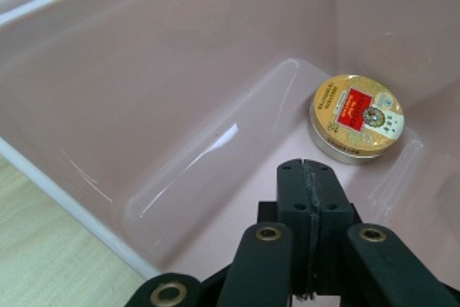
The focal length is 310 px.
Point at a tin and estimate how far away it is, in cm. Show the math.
Pixel: (358, 118)
Opposite edges: (310, 119), (403, 119)
Size in the image = 403 - 310 = 93 px
Physical size ≈ 6.8 cm
Depth = focal length · physical size / size in the image = 310 · 6.8 / 93 = 22.7 cm
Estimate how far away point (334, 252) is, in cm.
8.3
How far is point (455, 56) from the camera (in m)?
0.195
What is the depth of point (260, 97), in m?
0.249
